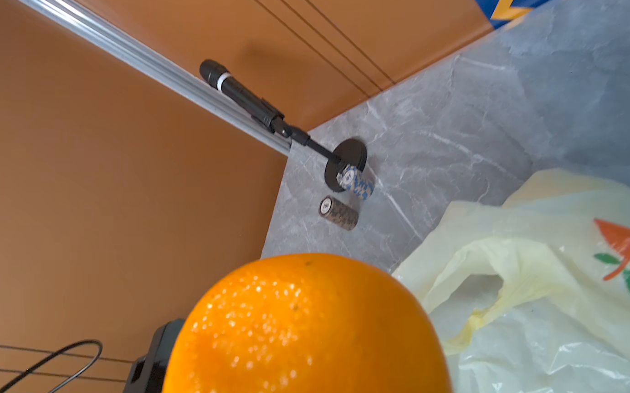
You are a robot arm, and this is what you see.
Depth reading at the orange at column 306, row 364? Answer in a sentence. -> The orange at column 306, row 364 is at a depth of 61mm.
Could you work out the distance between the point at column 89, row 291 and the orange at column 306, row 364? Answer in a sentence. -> The real-world distance between the point at column 89, row 291 and the orange at column 306, row 364 is approximately 748mm.
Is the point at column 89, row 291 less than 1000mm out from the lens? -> Yep
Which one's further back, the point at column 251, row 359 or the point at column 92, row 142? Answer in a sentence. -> Of the point at column 251, row 359 and the point at column 92, row 142, the one sitting further away is the point at column 92, row 142.
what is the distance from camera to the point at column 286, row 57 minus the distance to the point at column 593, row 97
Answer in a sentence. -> Relative to the point at column 593, row 97, the point at column 286, row 57 is further back by 323mm.
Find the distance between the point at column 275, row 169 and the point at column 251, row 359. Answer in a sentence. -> Between the point at column 275, row 169 and the point at column 251, row 359, the distance is 882mm.
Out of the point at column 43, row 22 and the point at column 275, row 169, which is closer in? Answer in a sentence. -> Measured from the camera, the closer of the point at column 43, row 22 and the point at column 275, row 169 is the point at column 43, row 22.
